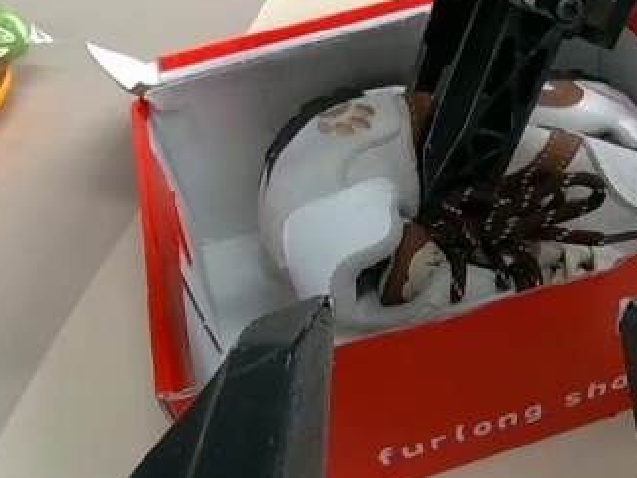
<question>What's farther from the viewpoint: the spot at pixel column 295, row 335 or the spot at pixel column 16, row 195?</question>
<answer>The spot at pixel column 16, row 195.</answer>
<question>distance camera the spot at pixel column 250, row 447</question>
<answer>7 centimeters.</answer>
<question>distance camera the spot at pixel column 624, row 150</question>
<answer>25 centimeters.</answer>
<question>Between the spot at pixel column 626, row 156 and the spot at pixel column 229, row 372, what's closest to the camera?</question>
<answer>The spot at pixel column 229, row 372.</answer>
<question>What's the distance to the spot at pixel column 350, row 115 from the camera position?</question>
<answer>26 centimeters.</answer>
